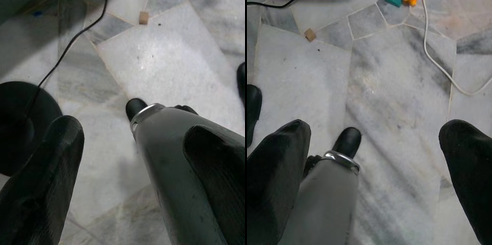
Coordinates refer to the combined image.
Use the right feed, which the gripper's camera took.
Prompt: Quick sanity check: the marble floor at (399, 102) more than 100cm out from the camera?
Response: No.

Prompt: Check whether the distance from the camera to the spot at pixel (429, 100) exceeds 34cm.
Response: Yes.

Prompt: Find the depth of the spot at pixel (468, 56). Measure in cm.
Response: 64.7cm.

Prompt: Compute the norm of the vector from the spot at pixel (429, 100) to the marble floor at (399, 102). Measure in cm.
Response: 9.2cm.

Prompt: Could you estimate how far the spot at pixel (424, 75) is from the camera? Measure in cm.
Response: 64.3cm.

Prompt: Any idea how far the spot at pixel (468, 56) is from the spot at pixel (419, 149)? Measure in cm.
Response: 32.4cm.

